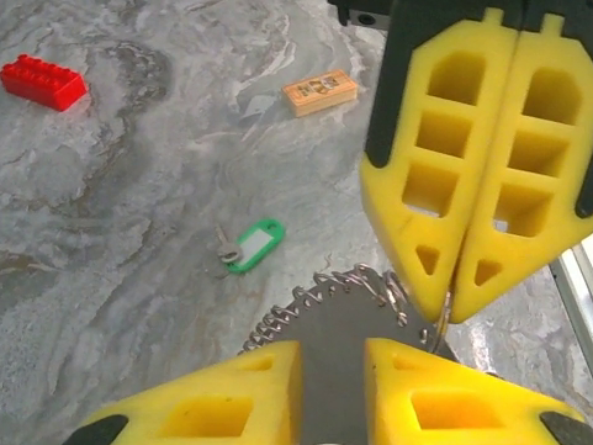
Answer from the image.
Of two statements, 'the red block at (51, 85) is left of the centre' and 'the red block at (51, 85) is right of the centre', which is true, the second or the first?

the first

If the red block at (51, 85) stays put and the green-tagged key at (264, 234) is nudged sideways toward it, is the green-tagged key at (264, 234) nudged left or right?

left

